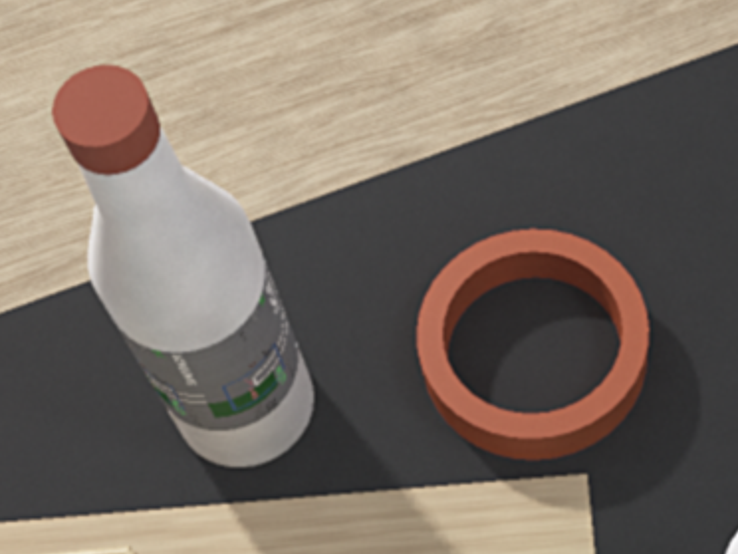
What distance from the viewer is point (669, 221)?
746 millimetres

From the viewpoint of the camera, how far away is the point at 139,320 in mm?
597

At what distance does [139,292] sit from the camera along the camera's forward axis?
587 millimetres

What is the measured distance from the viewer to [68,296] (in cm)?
76.7

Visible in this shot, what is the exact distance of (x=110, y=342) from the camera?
2.471 ft

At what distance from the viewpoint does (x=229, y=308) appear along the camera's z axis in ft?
1.98
